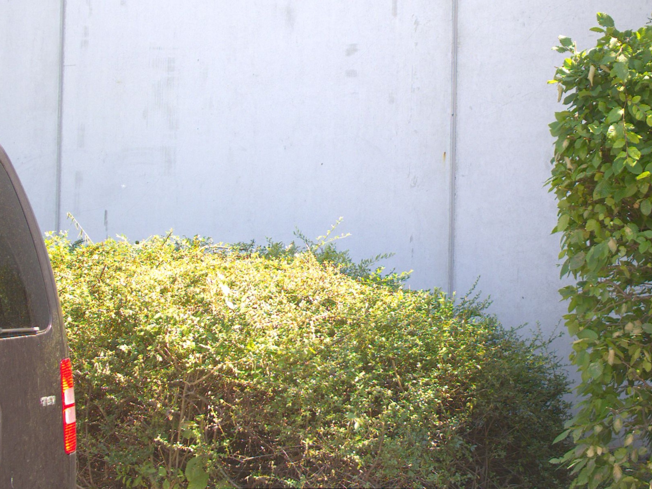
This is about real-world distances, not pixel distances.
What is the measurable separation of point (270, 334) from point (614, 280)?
1.38 metres

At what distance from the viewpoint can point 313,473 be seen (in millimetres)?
4992

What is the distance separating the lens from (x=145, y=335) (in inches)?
205

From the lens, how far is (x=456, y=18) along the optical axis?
24.2 ft

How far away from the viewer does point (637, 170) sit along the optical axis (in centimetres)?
437

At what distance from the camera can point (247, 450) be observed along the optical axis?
16.4 feet

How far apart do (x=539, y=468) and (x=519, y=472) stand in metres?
0.21

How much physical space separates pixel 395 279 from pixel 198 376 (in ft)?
8.30

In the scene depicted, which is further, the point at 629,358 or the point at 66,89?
the point at 66,89

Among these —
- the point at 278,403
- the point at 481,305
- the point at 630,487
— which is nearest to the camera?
the point at 278,403

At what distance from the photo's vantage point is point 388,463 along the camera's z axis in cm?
489

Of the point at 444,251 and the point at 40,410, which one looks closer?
the point at 40,410

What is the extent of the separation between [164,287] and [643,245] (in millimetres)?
2275

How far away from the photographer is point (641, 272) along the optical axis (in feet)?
15.0

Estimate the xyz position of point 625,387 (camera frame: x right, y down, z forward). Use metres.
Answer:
(1.01, 0.48, 4.70)

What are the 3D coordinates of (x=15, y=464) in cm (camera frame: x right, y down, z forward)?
(-89, 63, 399)

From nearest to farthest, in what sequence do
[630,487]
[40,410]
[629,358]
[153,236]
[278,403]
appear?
[40,410] < [629,358] < [278,403] < [630,487] < [153,236]

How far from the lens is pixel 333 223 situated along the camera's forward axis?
7.86 metres

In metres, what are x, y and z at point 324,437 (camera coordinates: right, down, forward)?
(0.00, 0.69, 5.02)

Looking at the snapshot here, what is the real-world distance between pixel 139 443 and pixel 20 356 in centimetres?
122

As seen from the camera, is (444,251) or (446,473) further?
(444,251)

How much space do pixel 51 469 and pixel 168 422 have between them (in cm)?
82

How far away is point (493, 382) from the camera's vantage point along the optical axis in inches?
219
